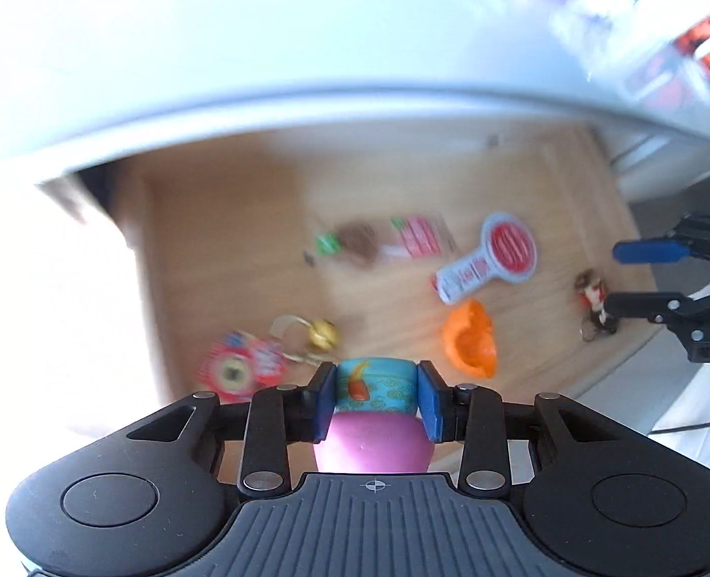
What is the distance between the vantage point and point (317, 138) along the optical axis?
0.910 ft

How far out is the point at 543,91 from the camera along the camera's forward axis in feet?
0.604

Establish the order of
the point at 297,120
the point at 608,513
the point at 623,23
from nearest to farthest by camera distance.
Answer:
the point at 608,513
the point at 297,120
the point at 623,23

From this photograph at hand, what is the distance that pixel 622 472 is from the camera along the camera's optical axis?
0.052 meters

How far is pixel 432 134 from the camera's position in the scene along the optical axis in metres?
0.322

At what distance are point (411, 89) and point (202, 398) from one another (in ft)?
0.488

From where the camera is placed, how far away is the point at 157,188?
25.3cm

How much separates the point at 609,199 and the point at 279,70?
14.09 inches

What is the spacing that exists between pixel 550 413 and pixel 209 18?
8.00 inches

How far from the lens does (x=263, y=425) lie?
0.081 metres

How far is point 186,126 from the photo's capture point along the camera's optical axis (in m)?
0.121

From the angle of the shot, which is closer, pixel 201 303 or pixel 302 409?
pixel 302 409

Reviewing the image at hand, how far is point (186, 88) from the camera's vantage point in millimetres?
125

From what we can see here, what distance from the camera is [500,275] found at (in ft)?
1.059

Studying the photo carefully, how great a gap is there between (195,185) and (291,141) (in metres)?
0.082

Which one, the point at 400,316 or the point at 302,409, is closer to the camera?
the point at 302,409

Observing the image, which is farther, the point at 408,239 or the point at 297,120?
the point at 408,239

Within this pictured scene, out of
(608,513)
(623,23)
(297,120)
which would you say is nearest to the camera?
(608,513)

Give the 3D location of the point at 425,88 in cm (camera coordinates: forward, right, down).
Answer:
(15.6, 3.2, -9.3)

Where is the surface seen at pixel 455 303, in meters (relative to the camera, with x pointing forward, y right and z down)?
(0.311, 0.084, 0.013)

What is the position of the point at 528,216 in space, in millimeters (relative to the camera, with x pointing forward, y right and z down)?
(356, 177, -74)

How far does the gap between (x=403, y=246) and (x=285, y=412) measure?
0.231 m

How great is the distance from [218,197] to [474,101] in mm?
200
